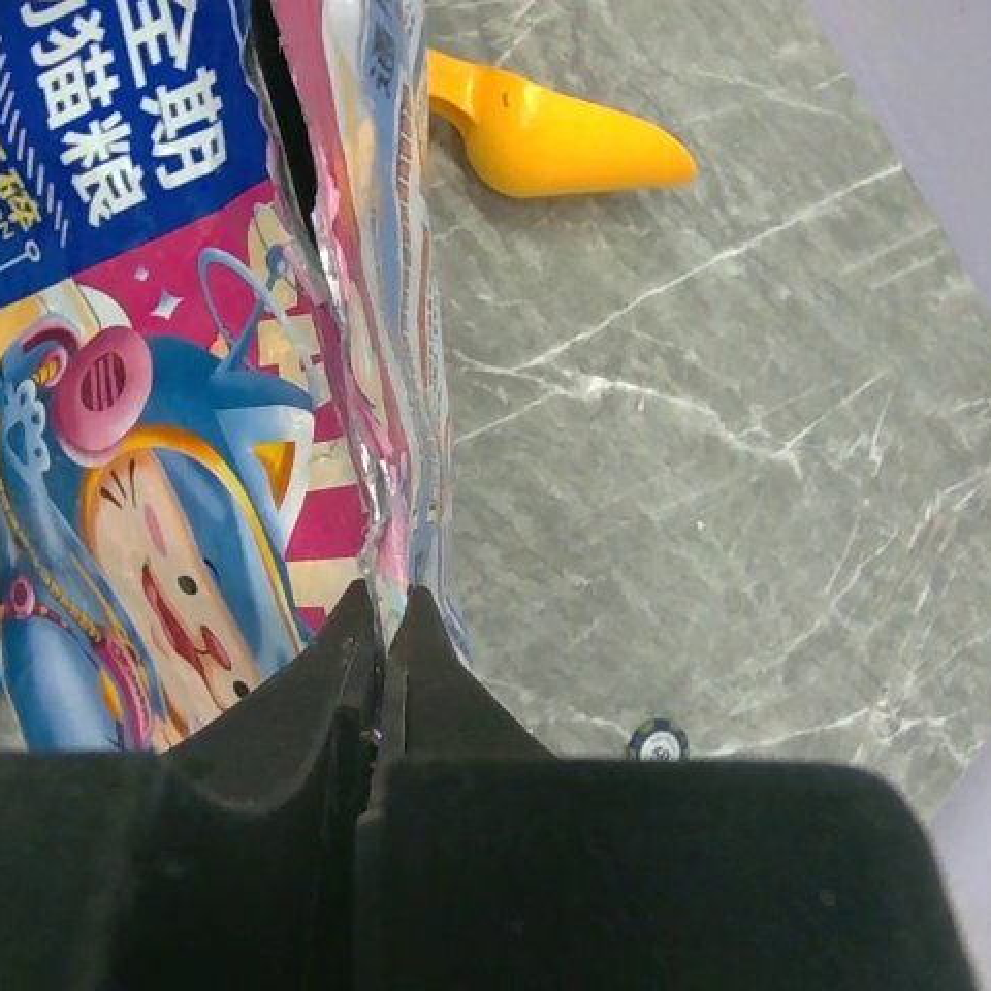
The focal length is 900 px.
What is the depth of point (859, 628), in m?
0.553
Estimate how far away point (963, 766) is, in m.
0.586
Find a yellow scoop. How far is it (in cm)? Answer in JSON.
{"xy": [552, 145], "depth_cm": 41.6}
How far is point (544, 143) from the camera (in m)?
0.415
